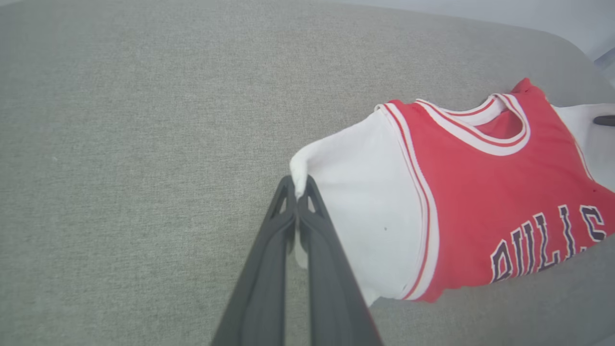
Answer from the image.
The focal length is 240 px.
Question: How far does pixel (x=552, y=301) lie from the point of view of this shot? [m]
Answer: about 0.222 meters

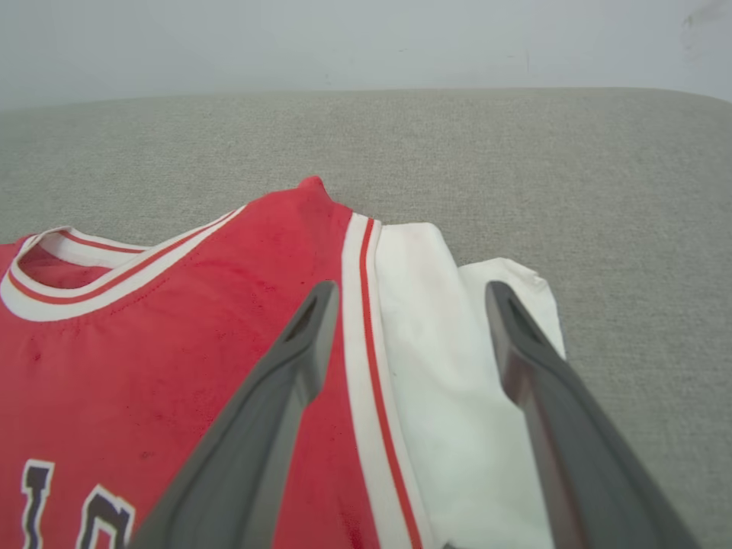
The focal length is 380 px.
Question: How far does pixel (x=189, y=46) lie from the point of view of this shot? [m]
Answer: about 0.513 meters

